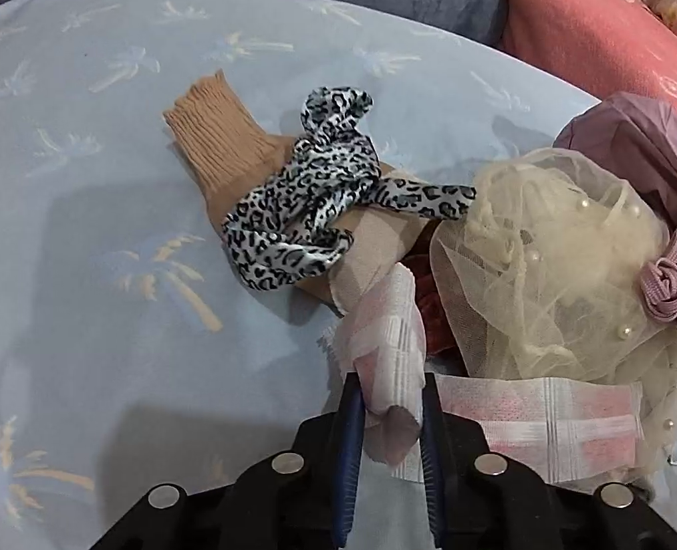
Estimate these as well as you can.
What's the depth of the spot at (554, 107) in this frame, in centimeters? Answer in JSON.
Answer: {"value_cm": 28.5}
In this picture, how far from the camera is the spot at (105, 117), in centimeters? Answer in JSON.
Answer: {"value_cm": 18.7}
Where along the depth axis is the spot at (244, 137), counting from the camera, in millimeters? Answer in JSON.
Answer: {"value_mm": 169}
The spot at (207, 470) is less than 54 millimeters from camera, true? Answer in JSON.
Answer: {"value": false}
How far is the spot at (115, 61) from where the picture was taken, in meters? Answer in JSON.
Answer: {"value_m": 0.213}
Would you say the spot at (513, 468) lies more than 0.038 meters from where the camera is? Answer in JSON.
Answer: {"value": true}
